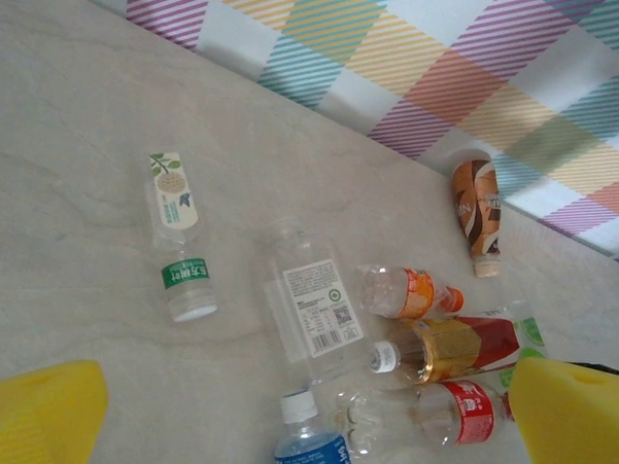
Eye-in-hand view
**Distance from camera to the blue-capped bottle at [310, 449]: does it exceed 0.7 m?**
nope

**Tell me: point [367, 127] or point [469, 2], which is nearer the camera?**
point [469, 2]

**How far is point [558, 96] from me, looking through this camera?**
0.490 m

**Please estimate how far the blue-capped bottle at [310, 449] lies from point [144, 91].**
0.406 m

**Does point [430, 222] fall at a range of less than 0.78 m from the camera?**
yep

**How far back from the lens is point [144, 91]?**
0.454 m

